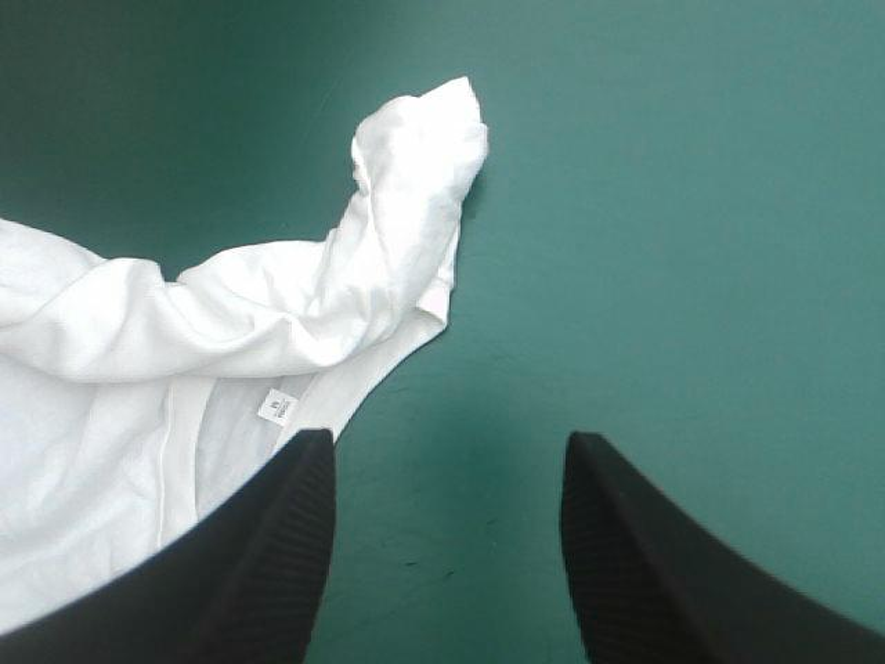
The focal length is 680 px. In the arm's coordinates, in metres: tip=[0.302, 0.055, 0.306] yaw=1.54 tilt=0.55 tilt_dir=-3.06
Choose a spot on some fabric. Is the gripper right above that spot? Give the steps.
Fabric: pixel (136, 376)
Where the gripper would land: (471, 446)
Offset right in the picture ≈ -0.169 m
Offset up in the picture ≈ 0.032 m
Picture right, in the arm's axes = (cos(yaw), sin(yaw)) = (cos(1.54), sin(1.54)) = (0.031, 1.000)
Picture up, in the arm's axes = (-sin(yaw), cos(yaw)) = (-1.000, 0.031)
Move = offset right × picture right + offset up × picture up = -0.169 × (0.031, 1.000) + 0.032 × (-1.000, 0.031) = (-0.037, -0.168) m
Target = tip + move = (0.302, 0.055) + (-0.037, -0.168) = (0.265, -0.113) m
Distance to move = √((-0.037)² + (-0.168)²) = 0.172 m
Lined up (within 0.02 m)? 0.172 ≥ 0.02, so no
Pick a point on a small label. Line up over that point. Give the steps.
Small label: pixel (278, 407)
Where the gripper would land: (471, 446)
Offset right in the picture ≈ -0.096 m
Offset up in the picture ≈ 0.017 m
Picture right, in the arm's axes = (cos(yaw), sin(yaw)) = (cos(1.54), sin(1.54)) = (0.031, 1.000)
Picture up, in the arm's axes = (-sin(yaw), cos(yaw)) = (-1.000, 0.031)
Move = offset right × picture right + offset up × picture up = -0.096 × (0.031, 1.000) + 0.017 × (-1.000, 0.031) = (-0.020, -0.095) m
Target = tip + move = (0.302, 0.055) + (-0.020, -0.095) = (0.282, -0.040) m
Distance to move = √((-0.020)² + (-0.095)²) = 0.097 m
Lined up before the move (within 0.02 m)? 0.097 ≥ 0.02, so no
